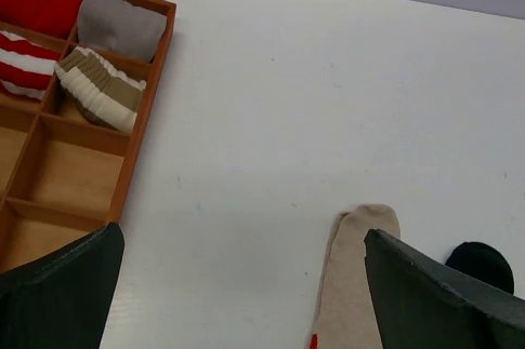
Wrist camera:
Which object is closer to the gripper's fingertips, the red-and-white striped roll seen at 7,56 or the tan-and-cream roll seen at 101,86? The tan-and-cream roll.
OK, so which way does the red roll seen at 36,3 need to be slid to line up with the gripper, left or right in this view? Right.
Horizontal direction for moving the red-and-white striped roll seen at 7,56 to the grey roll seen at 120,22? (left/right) Right.
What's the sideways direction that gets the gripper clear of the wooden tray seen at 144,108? Right.
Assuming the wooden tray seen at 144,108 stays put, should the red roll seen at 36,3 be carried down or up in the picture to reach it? Down.
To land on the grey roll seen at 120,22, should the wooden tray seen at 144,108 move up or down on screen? Up.
